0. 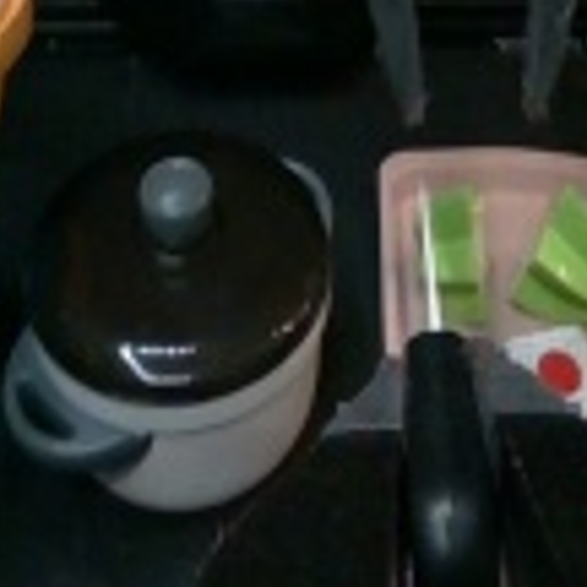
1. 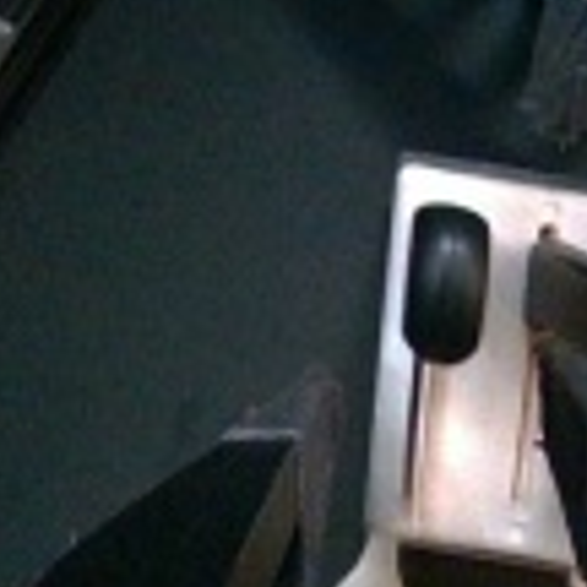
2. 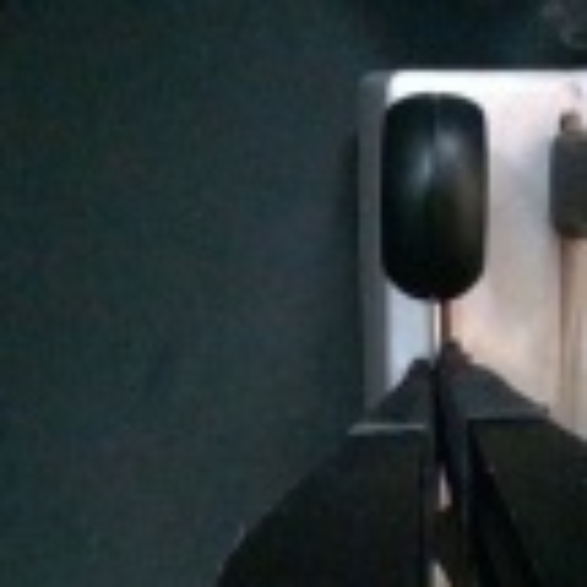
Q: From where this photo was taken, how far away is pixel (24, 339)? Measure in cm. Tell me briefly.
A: It's about 28.2 cm away.
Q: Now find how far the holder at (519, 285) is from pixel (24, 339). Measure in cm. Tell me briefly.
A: ~18.0 cm
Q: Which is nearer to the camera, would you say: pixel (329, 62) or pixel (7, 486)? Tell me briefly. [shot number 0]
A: Pixel (7, 486) is closer.
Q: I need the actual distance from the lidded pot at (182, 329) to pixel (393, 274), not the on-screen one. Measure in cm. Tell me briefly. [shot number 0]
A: Looks like 12.9 cm.
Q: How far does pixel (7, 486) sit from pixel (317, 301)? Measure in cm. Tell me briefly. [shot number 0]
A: My estimate is 12.5 cm.
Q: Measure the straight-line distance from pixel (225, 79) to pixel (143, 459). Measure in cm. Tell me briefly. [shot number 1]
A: Somewhere around 11.8 cm.
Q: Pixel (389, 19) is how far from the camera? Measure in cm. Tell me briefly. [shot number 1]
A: The depth is 34.9 cm.
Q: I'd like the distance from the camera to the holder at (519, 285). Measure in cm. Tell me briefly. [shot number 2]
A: About 15.4 cm from the camera.
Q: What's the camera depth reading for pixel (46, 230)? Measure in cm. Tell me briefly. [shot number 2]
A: Looks like 29.2 cm.
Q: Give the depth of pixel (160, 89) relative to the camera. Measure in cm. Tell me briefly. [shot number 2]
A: About 30.4 cm from the camera.
